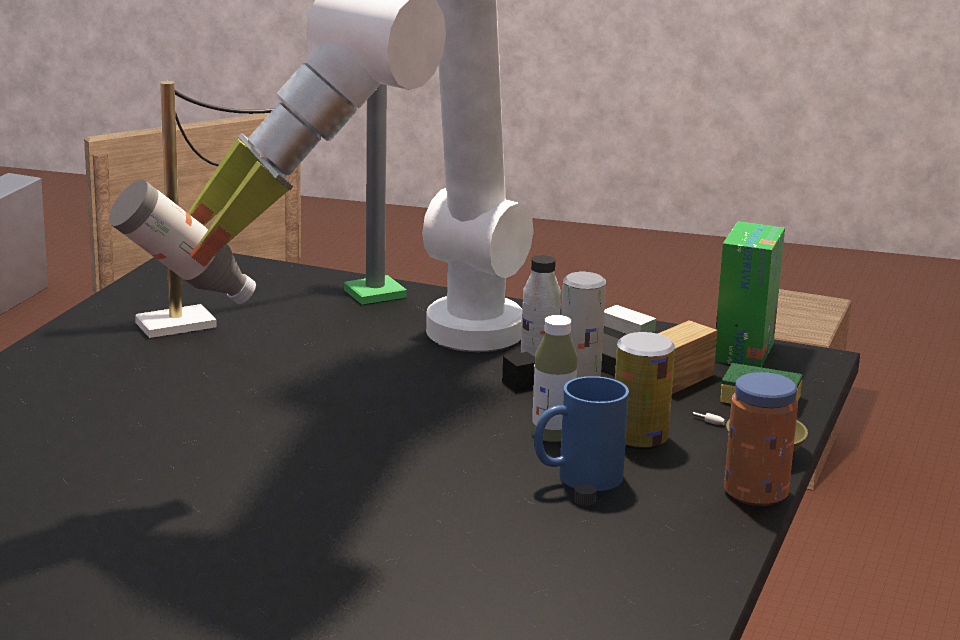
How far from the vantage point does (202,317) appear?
2.368 metres

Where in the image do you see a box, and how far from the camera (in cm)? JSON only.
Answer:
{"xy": [748, 293], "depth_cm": 227.0}

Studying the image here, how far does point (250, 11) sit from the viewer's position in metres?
5.478

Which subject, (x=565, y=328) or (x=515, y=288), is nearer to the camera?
(x=565, y=328)

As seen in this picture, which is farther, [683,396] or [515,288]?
[515,288]

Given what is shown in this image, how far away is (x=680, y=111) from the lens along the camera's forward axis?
5.305 meters

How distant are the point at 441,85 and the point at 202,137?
3.903ft

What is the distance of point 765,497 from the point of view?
1.942m

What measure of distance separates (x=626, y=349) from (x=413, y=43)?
441 millimetres

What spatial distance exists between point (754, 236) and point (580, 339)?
27.0 centimetres

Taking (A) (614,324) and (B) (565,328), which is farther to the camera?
(A) (614,324)

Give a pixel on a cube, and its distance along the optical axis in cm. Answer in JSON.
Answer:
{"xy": [519, 371], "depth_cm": 220.5}

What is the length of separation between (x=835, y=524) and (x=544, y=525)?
1970 mm

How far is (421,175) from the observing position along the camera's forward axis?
5551 millimetres

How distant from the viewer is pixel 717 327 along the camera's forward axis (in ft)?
7.545

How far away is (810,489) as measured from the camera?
152.51 inches

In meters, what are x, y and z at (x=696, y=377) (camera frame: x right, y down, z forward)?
(0.270, 0.072, 2.250)

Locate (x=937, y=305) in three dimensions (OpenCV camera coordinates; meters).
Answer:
(1.251, -0.040, 4.931)

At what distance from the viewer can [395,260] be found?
5.136 meters
